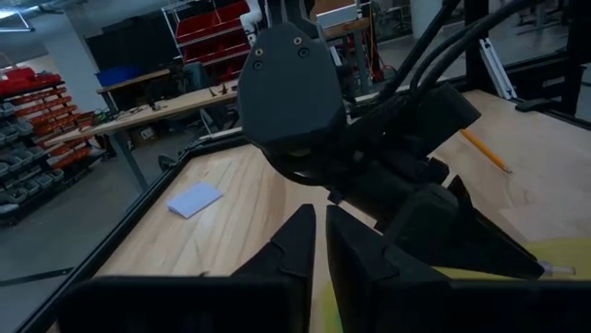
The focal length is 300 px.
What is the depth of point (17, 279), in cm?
228.2
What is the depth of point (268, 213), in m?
0.445
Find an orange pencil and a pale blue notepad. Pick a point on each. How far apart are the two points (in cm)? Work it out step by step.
Orange pencil: pixel (473, 139), depth ≈ 47.7 cm
Pale blue notepad: pixel (201, 194), depth ≈ 57.5 cm
Offset across the image ≈ 47.6 cm
Depth offset = 57.5 − 47.7 = 9.8 cm
Total distance = √(offset across the image² + depth offset²) = √(47.6² + 9.8²) = 48.6 cm
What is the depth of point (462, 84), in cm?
68.7
